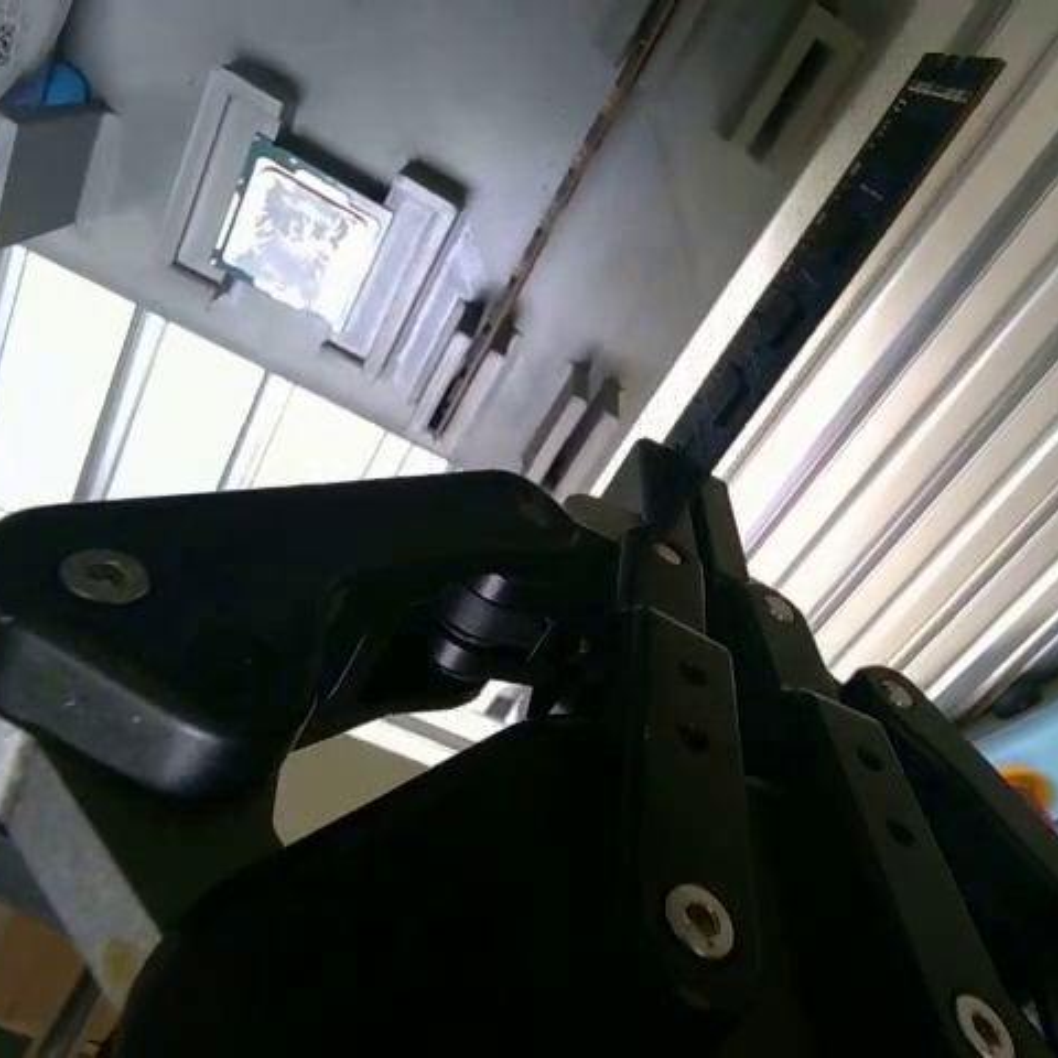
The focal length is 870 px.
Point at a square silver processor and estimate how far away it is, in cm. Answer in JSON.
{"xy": [298, 219], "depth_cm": 22.4}
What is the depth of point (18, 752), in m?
0.068
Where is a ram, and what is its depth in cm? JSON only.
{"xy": [827, 252], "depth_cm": 14.3}
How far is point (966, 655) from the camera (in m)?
0.327
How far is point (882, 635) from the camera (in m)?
0.321
